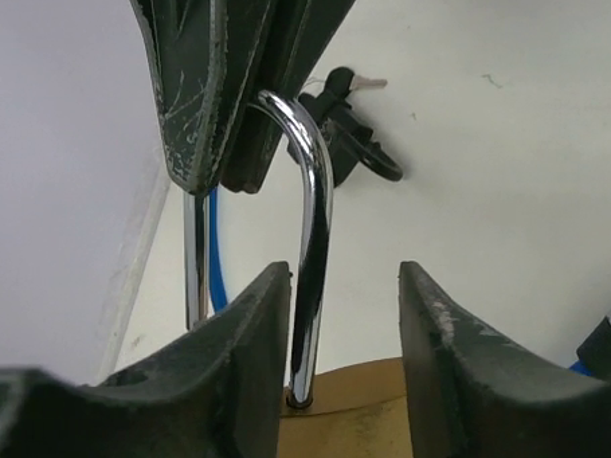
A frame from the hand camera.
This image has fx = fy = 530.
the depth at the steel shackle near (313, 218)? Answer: 12.0 cm
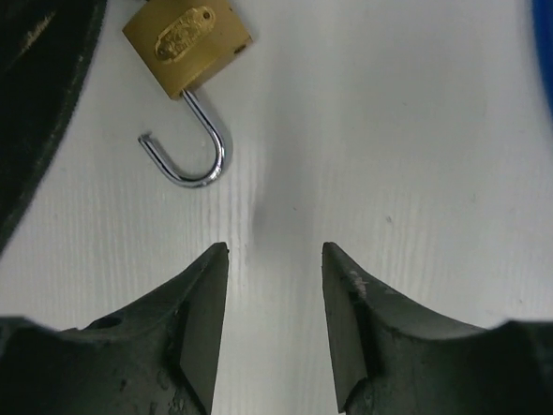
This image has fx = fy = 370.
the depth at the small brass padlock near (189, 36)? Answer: 16.1 cm
